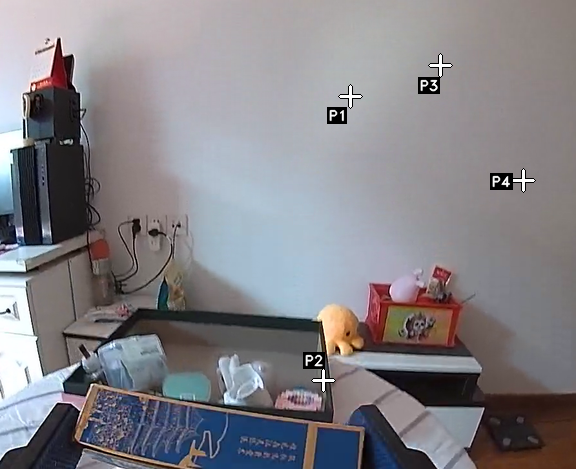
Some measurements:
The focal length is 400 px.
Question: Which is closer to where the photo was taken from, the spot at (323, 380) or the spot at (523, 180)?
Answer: spot at (323, 380)

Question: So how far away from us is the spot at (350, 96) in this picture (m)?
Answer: 1.48

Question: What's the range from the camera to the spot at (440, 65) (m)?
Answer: 1.45

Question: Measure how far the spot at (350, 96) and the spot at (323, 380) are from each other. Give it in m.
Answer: 1.27

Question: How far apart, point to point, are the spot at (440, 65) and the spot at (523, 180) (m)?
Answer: 0.58

